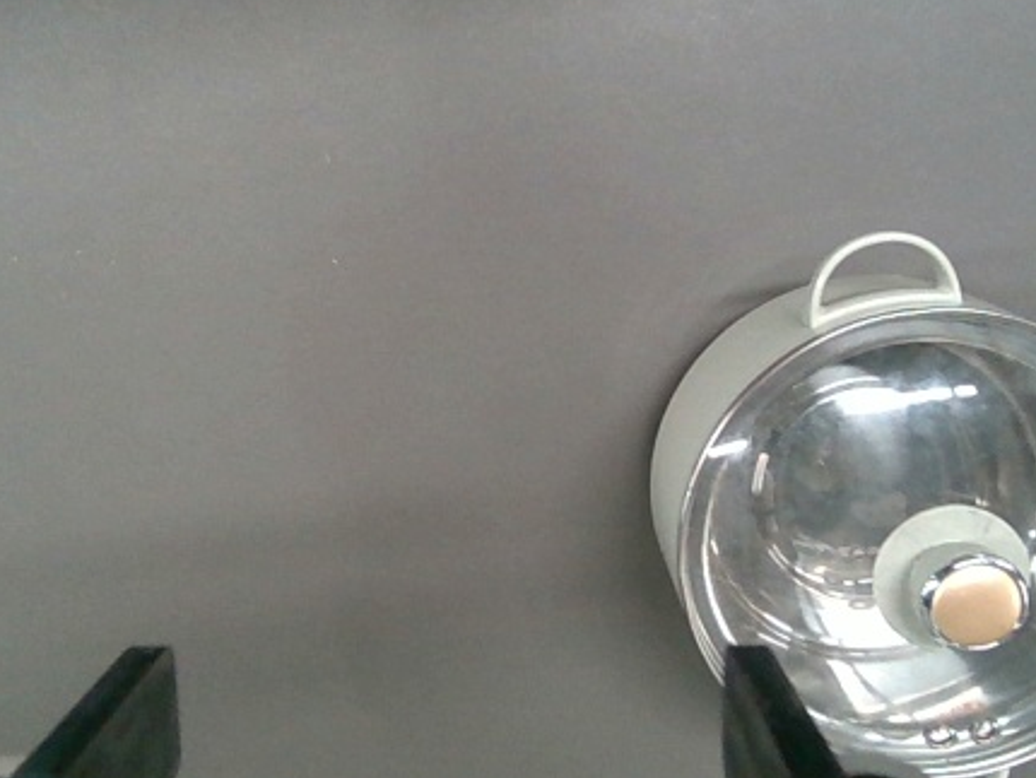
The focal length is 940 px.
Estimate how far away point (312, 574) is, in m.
0.61
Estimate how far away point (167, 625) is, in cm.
62.5
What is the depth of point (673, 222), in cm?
55.9
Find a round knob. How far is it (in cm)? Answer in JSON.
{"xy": [972, 598], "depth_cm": 39.2}
